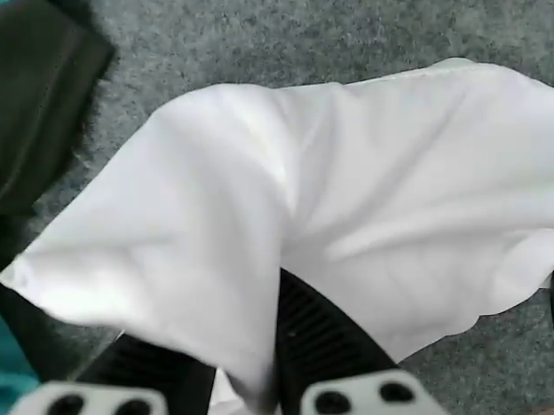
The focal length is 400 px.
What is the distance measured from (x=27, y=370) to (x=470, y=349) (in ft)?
0.766

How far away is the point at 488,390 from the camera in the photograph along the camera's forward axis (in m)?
0.235

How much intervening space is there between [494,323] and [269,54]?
0.191 m

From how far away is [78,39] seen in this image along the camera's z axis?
186 mm

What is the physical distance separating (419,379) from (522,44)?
18.8 cm

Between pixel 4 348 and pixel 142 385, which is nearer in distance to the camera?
pixel 142 385

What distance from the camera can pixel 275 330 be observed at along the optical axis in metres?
0.103

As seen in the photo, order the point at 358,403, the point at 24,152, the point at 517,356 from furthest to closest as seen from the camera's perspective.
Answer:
the point at 517,356 → the point at 24,152 → the point at 358,403

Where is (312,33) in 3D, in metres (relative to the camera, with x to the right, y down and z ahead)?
(0.018, -0.089, 0.205)

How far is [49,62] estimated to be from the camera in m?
0.180

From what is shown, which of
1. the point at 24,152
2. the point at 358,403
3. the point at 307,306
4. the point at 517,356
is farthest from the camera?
the point at 517,356

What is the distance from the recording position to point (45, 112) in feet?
0.604

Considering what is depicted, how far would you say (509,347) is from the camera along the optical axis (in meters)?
0.233

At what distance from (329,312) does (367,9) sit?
16.6 centimetres

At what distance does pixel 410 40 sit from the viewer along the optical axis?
20.8 cm

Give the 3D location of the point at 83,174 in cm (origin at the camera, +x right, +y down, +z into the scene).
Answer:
(-10.1, -1.7, 20.9)

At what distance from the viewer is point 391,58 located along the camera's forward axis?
0.683 ft

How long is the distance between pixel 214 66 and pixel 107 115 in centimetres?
6.0

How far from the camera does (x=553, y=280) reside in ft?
0.733

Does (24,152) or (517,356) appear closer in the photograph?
(24,152)

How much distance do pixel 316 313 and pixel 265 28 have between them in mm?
156

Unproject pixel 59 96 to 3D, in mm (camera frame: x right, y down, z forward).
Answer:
(-102, -53, 188)
